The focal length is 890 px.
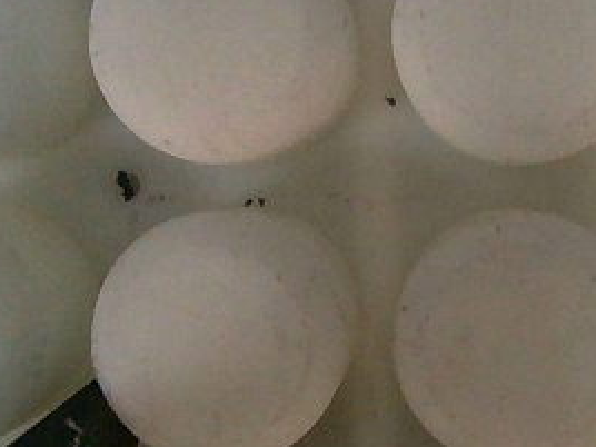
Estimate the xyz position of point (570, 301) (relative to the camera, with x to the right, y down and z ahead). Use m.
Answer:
(0.026, 0.008, 0.083)

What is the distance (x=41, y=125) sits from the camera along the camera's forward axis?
101 mm

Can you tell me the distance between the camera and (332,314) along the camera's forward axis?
88 millimetres

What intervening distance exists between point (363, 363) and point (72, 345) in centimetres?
3.2

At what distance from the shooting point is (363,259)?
0.10m

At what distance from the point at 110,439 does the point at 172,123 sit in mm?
33

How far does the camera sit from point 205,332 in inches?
3.41

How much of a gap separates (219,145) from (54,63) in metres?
0.02

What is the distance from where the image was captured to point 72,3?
102 millimetres

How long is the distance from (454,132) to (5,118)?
0.05 metres

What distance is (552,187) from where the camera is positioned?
0.10m

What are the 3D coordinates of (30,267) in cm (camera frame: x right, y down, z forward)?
(-2.8, 0.5, 9.8)

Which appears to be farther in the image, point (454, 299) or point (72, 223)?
point (72, 223)

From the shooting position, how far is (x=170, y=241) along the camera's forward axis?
89mm

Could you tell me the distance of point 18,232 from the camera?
0.329 feet

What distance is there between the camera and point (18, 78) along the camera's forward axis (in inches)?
3.77

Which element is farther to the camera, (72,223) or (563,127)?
(72,223)

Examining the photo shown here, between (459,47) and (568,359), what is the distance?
3.2cm

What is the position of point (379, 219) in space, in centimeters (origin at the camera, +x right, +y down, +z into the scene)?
(0.9, -0.1, 10.2)
